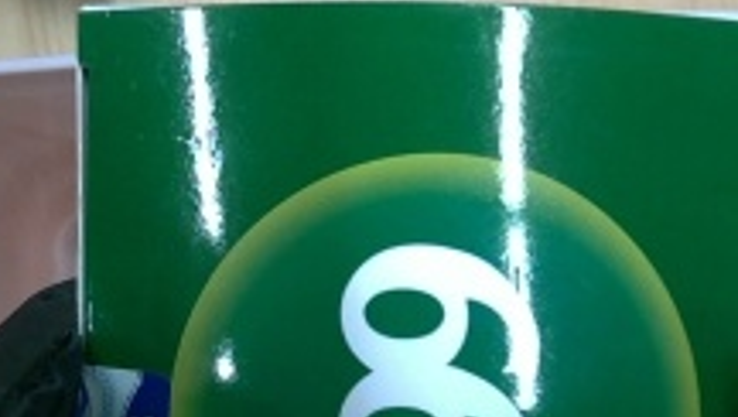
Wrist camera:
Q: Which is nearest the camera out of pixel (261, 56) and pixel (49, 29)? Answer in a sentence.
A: Looking at pixel (261, 56) and pixel (49, 29), the camera sits closer to pixel (261, 56).
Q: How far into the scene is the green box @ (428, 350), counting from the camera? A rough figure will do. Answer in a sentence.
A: The green box @ (428, 350) is at a depth of 7 cm.
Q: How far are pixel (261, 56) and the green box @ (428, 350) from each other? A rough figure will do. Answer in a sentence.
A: Measured in 3D, the distance from pixel (261, 56) to the green box @ (428, 350) is 3 cm.
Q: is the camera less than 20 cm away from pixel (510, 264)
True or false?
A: true
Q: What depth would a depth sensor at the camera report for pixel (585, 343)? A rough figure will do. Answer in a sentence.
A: From the lens, pixel (585, 343) is about 7 cm away.
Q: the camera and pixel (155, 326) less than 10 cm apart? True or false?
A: true
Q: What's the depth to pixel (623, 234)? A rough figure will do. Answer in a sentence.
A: Pixel (623, 234) lies at roughly 8 cm from the camera.
